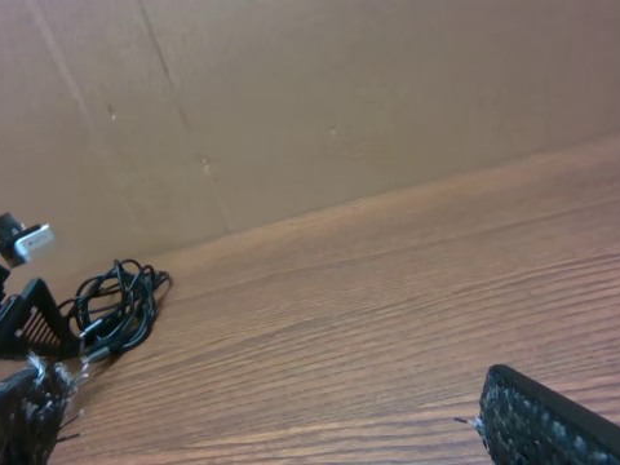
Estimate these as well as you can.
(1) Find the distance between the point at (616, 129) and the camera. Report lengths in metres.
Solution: 0.59 m
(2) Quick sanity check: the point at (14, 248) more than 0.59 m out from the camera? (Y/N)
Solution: N
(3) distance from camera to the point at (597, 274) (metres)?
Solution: 0.36 m
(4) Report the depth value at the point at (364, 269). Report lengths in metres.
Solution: 0.47 m
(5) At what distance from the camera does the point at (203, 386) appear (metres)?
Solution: 0.37 m
